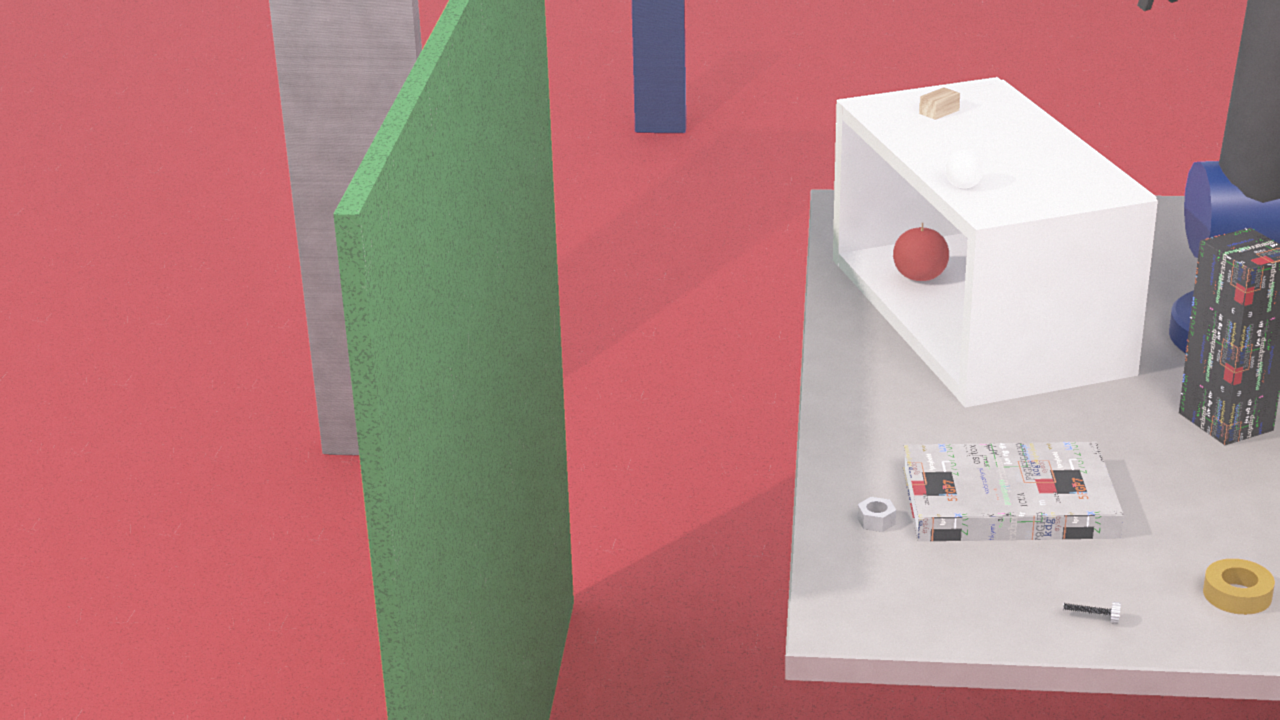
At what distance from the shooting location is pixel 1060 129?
7.314 ft

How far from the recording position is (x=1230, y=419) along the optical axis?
201.6 cm

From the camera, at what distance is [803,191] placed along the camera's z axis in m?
4.241

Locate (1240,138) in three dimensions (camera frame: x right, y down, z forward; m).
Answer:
(0.618, -0.228, 2.064)

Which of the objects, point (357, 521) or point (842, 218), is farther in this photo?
point (357, 521)

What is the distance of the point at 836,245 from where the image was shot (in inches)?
94.44

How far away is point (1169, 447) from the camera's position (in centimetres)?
203.0

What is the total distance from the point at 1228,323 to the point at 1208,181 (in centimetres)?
19.3

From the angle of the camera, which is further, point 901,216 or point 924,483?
point 901,216

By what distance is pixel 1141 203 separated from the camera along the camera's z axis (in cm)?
205.5

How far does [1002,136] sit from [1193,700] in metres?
0.956

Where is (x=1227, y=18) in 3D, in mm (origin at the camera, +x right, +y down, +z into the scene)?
(1495, -869, 5107)

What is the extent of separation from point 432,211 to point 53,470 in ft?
5.589

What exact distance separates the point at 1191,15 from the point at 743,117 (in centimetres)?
132.6

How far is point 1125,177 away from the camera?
6.930ft

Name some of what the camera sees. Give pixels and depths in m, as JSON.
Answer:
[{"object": "nut", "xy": [876, 514], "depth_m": 1.906}]

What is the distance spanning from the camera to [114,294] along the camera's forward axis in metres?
3.895

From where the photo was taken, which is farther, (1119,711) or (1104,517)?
(1119,711)
